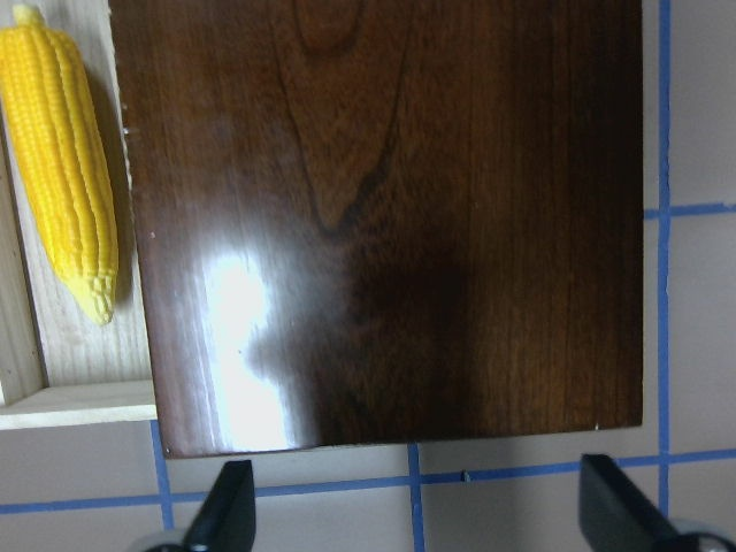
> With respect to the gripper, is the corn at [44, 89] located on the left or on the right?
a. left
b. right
a
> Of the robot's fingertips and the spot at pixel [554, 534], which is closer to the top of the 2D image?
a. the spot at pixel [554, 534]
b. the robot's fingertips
b
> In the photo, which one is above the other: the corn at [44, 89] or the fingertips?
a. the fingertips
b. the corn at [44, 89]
b
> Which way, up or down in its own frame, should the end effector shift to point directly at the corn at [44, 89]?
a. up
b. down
a
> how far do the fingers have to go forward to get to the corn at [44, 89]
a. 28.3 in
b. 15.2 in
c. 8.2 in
c
